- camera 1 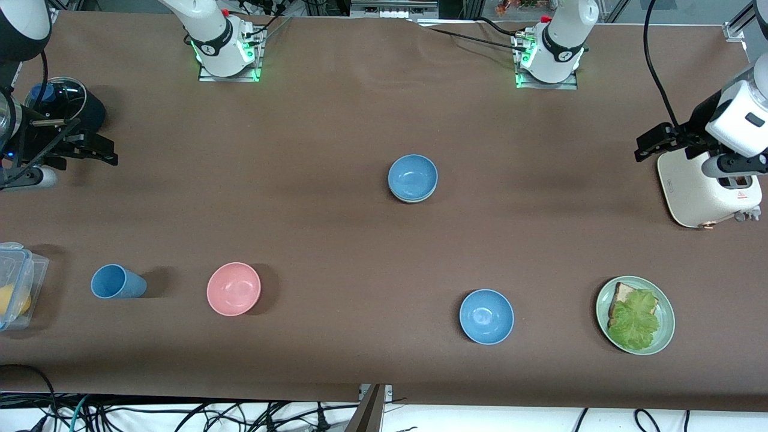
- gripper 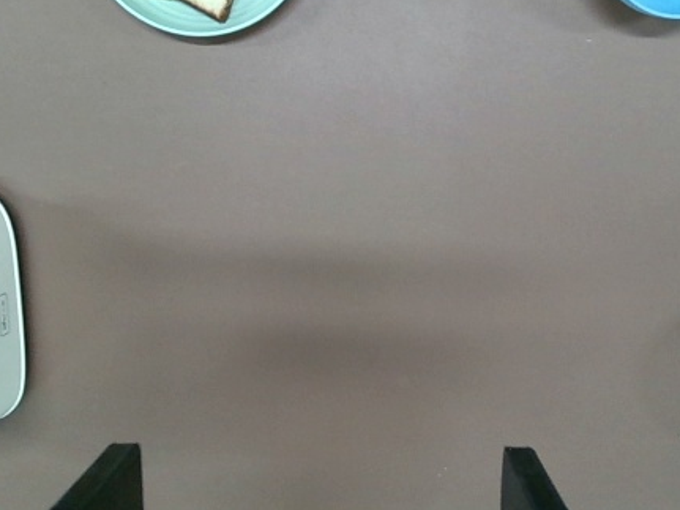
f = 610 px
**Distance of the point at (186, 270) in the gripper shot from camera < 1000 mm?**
yes

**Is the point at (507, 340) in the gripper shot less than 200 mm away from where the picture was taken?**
no

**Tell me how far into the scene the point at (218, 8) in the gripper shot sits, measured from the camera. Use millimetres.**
511 mm

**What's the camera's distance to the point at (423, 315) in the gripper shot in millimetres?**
581 mm

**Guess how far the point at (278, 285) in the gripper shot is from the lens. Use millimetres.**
578 mm

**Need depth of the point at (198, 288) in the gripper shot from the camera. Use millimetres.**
581 mm

